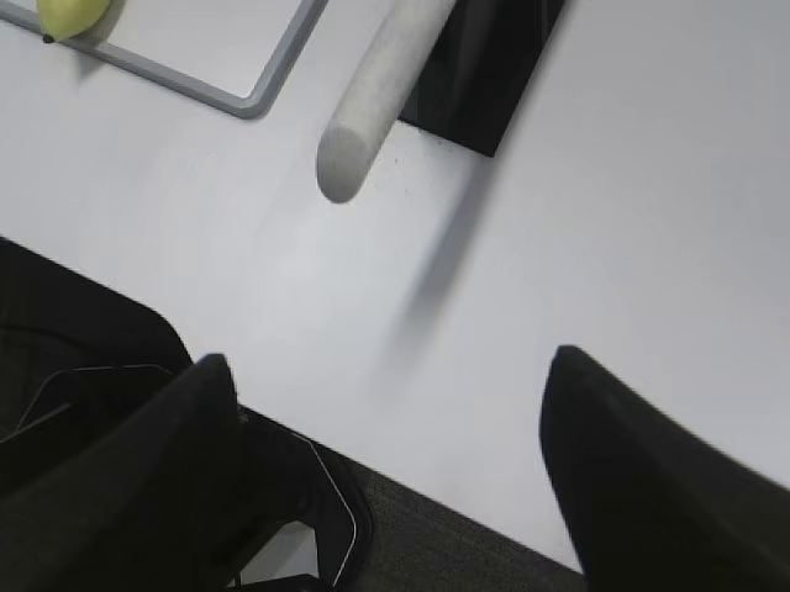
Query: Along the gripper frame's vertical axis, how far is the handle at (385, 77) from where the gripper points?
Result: up: 49 mm
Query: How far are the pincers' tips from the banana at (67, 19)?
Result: ~335 mm
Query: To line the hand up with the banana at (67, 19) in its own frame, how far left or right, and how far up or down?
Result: left: 177 mm and up: 62 mm
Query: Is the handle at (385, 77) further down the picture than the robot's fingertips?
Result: no
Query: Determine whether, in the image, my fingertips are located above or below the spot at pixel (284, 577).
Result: above
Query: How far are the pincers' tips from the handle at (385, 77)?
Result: ~124 mm
